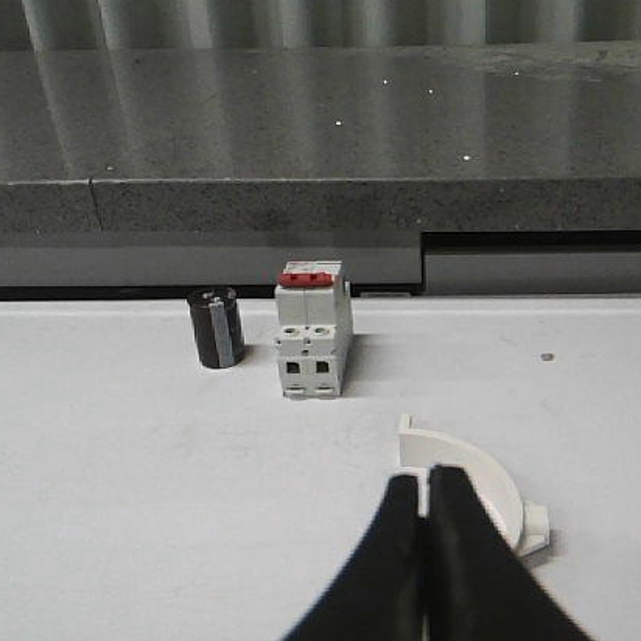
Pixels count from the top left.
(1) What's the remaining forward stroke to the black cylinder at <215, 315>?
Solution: 13.8 in
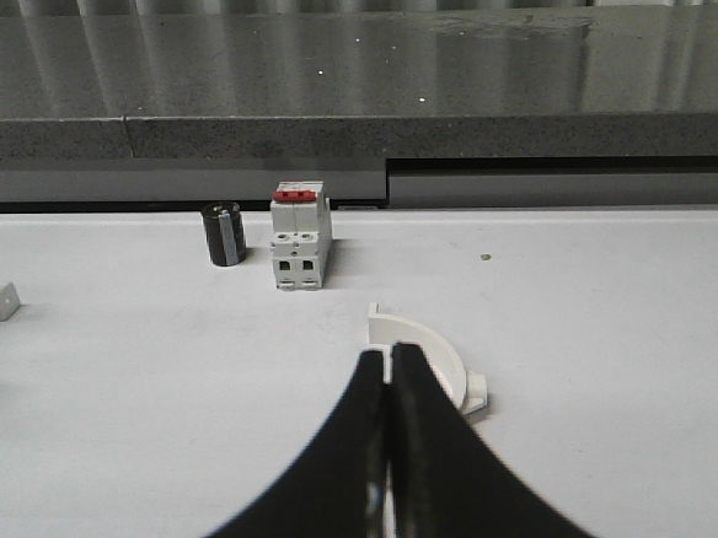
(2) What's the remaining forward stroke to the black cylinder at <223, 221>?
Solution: 13.8 in
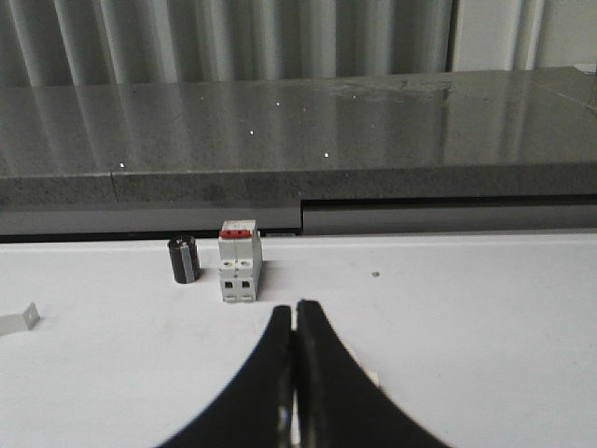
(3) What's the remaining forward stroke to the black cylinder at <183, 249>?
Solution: 13.8 in
